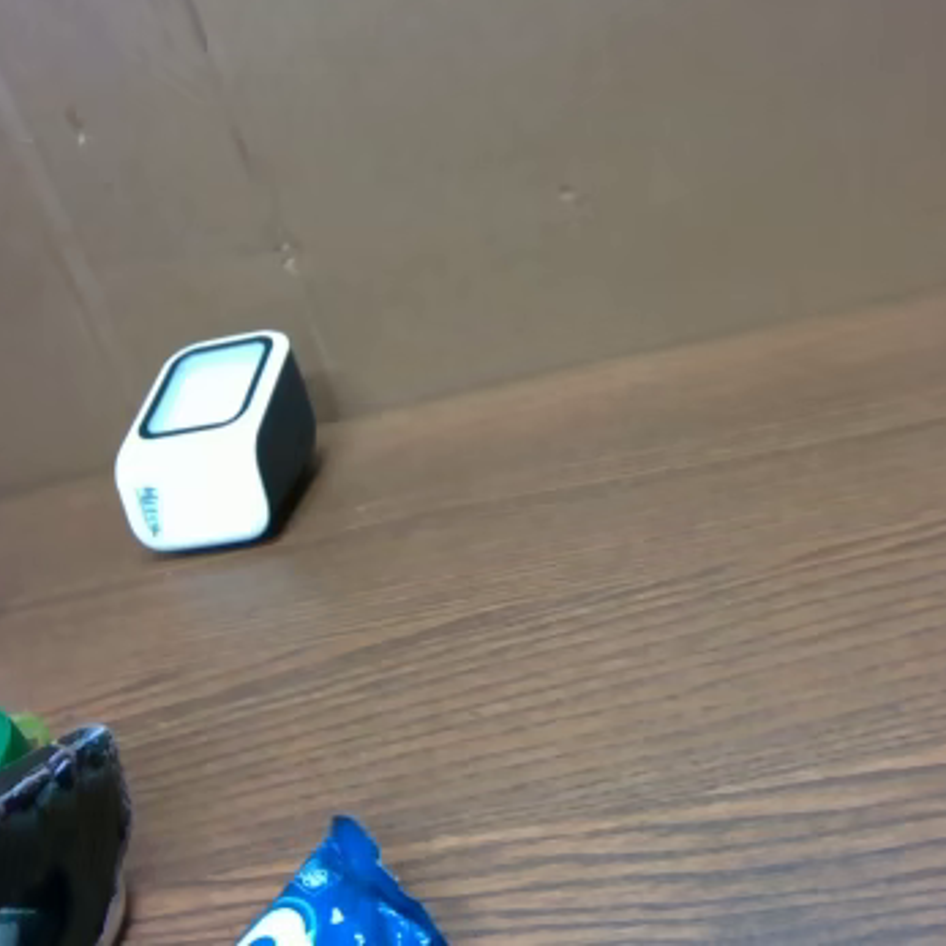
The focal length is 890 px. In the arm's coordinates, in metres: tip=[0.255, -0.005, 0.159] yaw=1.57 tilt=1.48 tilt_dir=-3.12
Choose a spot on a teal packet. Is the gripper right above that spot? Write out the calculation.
Teal packet: at (342, 906)
Going straight down, the gripper lands: below the image
Offset right in the image ≈ -0.091 m
Offset up in the image ≈ 0.085 m
Image right, in the arm's axes = (cos(yaw), sin(yaw)) = (cos(1.57), sin(1.57)) = (0.001, 1.000)
Image up, in the arm's axes = (-sin(yaw), cos(yaw)) = (-1.000, 0.001)
Move = offset right × image right + offset up × image up = -0.091 × (0.001, 1.000) + 0.085 × (-1.000, 0.001) = (-0.085, -0.091) m
New position = tip + move = (0.255, -0.005) + (-0.085, -0.091) = (0.170, -0.096) m
Distance to move = √((-0.085)² + (-0.091)²) = 0.125 m
Lined up (within 0.02 m)? 0.125 ≥ 0.02, so no
